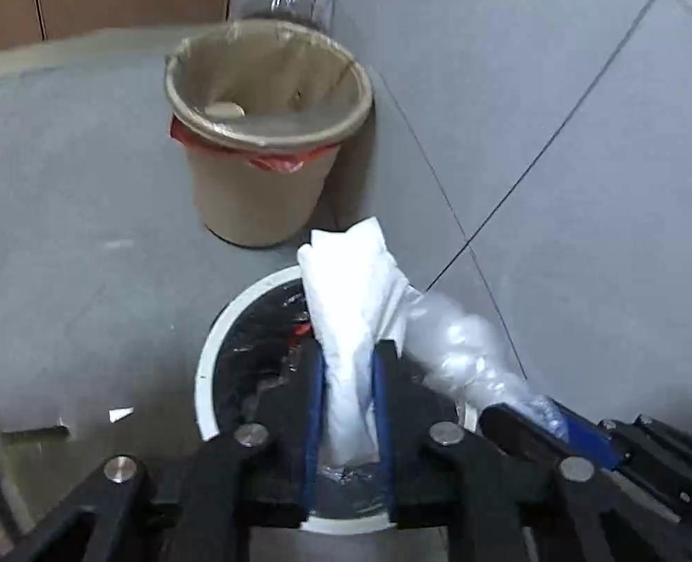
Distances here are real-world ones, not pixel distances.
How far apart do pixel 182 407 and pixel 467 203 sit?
17.84 inches

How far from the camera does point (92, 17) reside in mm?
700

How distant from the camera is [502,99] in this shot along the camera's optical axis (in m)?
0.322

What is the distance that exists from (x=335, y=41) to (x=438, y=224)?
393mm

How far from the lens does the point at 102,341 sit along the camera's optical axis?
0.554 m

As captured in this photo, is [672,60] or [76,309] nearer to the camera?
[672,60]

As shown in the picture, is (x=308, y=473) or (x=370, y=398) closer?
(x=308, y=473)

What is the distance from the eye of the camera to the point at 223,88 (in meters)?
0.600

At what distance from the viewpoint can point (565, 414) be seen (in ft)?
0.516

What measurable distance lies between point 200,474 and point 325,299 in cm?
6.7

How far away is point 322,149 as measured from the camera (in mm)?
472

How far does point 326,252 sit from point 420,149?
0.369 meters

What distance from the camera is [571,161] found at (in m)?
0.269

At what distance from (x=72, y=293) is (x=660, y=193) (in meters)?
0.721

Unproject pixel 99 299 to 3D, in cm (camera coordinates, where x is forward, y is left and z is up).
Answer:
(58.0, 37.9, -3.6)

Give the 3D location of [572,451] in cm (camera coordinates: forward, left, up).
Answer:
(14.0, -8.7, -6.8)

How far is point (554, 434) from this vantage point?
154 mm

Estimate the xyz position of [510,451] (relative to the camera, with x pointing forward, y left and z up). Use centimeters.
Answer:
(14.9, -6.3, -6.7)

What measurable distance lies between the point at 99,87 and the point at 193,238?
0.474 metres

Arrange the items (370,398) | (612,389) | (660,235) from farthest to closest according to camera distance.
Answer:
(612,389), (660,235), (370,398)

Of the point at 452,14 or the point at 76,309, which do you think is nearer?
the point at 452,14

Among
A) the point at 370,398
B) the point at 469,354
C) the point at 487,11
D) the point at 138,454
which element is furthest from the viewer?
the point at 138,454

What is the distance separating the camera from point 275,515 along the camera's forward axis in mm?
69
